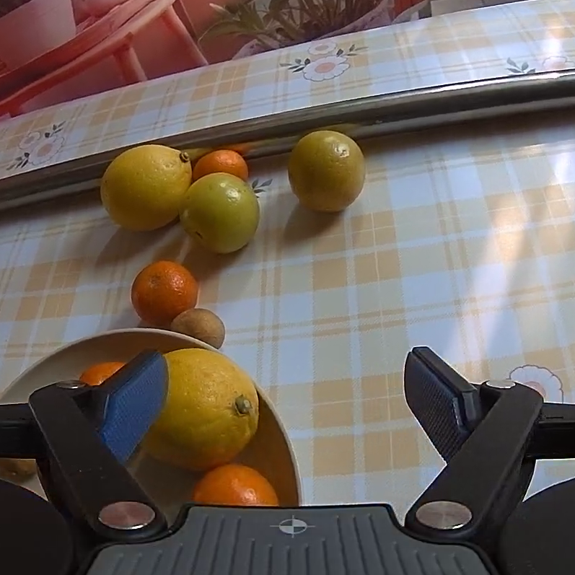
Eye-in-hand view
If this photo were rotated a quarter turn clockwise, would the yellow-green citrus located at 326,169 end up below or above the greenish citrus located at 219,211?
below
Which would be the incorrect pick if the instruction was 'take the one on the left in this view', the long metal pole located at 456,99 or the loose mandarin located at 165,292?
the long metal pole
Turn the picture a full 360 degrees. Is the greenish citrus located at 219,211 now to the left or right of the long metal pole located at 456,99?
left
